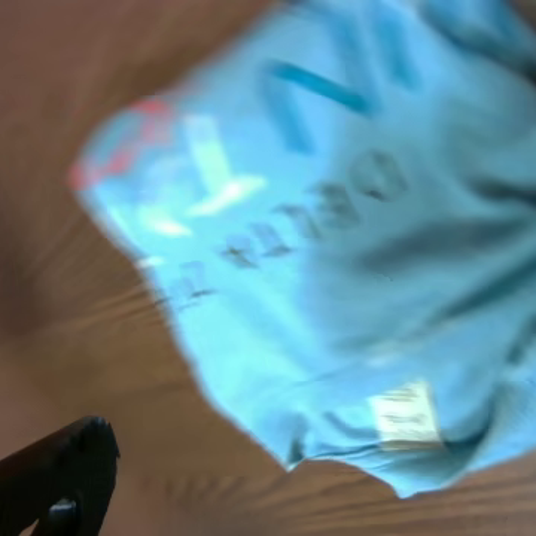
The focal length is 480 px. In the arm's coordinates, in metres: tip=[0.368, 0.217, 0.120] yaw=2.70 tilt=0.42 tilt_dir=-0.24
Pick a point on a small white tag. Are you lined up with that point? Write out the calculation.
Small white tag: at (407, 423)
Spot straight below the gripper: (449, 244)
Offset right in the picture: about -0.007 m
Offset up in the picture: about -0.085 m
Picture right, in the arm's axes = (cos(yaw), sin(yaw)) = (cos(2.70), sin(2.70)) = (-0.904, 0.427)
Picture up, in the arm's axes = (-sin(yaw), cos(yaw)) = (-0.427, -0.904)
Move = offset right * picture right + offset up * picture up = -0.007 * (-0.904, 0.427) + (-0.085) * (-0.427, -0.904) = (0.043, 0.074) m
New position = tip + move = (0.368, 0.217) + (0.043, 0.074) = (0.411, 0.291) m
Distance to move = sqrt(0.043^2 + 0.074^2) = 0.086 m
Lined up (within 0.02 m)? 0.086 >= 0.02, so no
